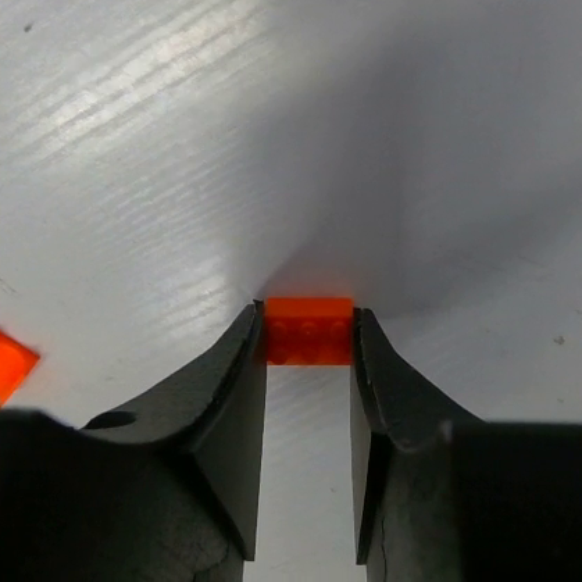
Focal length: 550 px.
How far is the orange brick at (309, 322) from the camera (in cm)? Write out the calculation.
Physical size ≈ 1.8 cm
Edges: (309, 297), (309, 366)
Size in the image = 366 - 297 = 69 px
Distance from the camera = focal length × physical size / size in the image = 550 × 1.8 / 69 = 14.3 cm
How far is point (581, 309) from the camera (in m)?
0.155
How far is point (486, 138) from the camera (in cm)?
13.4
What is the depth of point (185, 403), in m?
0.081
